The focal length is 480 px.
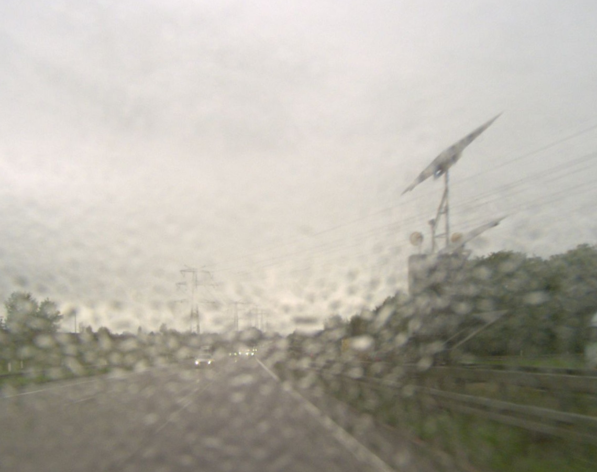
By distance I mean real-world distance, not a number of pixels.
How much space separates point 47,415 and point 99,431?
3.56 metres

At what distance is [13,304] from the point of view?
73406 mm

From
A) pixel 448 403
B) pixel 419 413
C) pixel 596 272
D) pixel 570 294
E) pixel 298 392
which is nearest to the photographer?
pixel 448 403

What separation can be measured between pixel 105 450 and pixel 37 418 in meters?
5.45

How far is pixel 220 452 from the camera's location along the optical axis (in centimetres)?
724

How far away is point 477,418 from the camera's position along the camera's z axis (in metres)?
7.40

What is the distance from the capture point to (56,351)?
6600 centimetres

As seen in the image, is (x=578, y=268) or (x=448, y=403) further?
(x=578, y=268)

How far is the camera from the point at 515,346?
7237 cm

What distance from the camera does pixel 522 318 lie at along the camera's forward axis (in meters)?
72.6

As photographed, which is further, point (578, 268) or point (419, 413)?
point (578, 268)

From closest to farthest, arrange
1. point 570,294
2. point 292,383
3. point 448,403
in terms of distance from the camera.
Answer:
point 448,403 → point 292,383 → point 570,294

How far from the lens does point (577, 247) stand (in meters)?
68.4

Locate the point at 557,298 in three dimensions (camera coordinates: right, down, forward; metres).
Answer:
(33.72, 8.86, 67.58)

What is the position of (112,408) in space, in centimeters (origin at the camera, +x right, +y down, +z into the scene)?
(-571, 516, 1325)

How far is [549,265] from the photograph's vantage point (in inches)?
2998

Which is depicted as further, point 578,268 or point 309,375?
point 578,268

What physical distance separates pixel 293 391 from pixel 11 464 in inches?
503

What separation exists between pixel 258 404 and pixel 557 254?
70.5m

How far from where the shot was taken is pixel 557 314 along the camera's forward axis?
64291 mm

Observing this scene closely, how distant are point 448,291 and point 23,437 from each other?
33.5 feet

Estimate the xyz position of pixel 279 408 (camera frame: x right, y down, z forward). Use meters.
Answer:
(-0.55, 4.84, 12.80)

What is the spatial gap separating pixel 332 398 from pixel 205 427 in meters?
6.39
